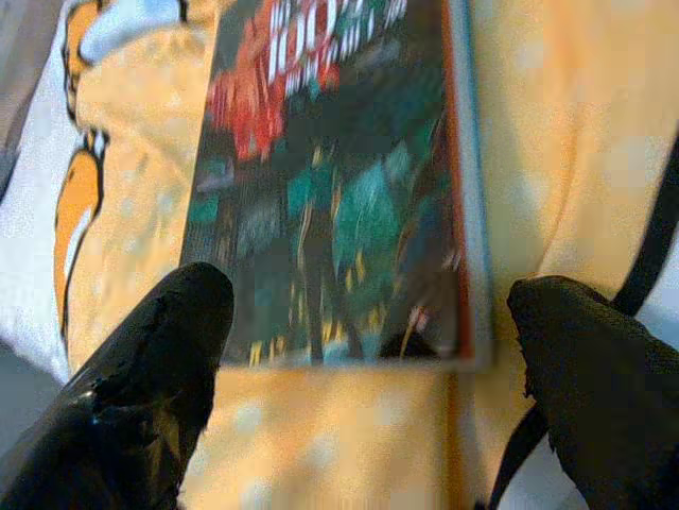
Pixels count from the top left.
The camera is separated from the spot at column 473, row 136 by 4.7 in.
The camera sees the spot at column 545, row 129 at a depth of 4.5 in.
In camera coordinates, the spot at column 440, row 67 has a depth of 4.9 in.
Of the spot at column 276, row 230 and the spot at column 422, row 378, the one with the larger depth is the spot at column 276, row 230.
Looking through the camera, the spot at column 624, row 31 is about 4.1 in away.
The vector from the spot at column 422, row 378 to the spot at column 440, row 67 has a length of 3.4 in.
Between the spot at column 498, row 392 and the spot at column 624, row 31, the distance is 3.6 in.
